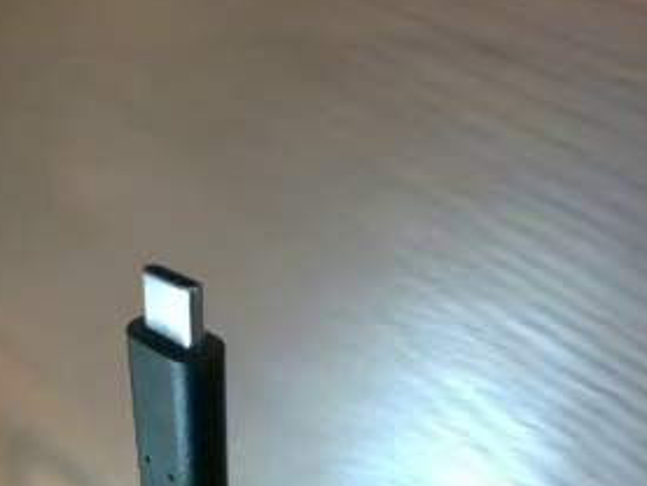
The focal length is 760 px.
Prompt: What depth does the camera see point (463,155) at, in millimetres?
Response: 162 mm.

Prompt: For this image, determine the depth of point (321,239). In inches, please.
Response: That's 7.2 in.

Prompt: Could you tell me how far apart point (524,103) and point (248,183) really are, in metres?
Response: roughly 0.069 m

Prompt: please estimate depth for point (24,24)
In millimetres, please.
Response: Looks like 242 mm.

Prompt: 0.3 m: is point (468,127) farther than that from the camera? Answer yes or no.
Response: no

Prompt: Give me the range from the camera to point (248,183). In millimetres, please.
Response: Around 194 mm.

